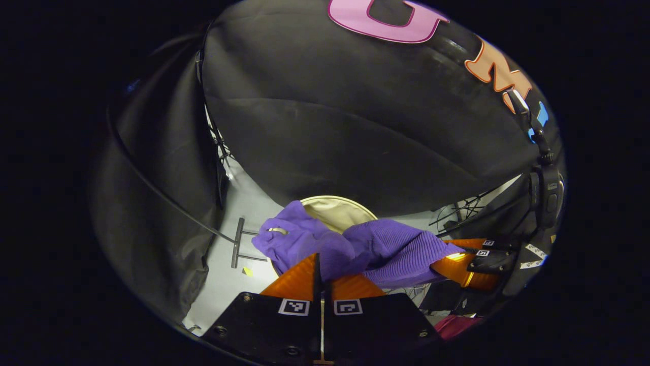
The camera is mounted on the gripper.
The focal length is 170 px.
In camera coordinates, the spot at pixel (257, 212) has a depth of 66 centimetres.
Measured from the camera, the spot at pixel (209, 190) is 47 centimetres away.
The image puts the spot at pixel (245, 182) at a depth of 70 centimetres.
